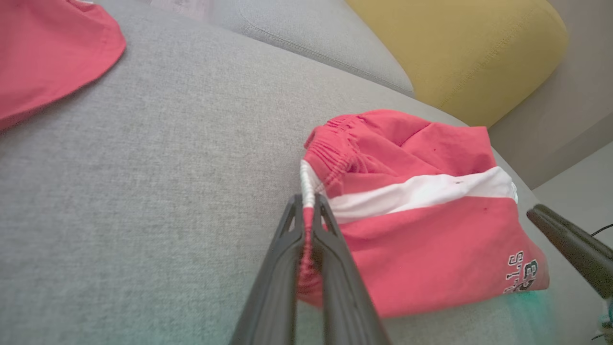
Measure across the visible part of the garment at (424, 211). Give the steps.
Actual span ≈ 15.7 cm
Edge pixels: (382, 110), (463, 303)
Span in pixels = sqrt((463 - 382)^2 + (303 - 110)^2) = 209 px
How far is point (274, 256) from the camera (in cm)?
7.4
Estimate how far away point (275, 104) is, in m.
0.22
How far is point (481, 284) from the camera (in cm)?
16.3
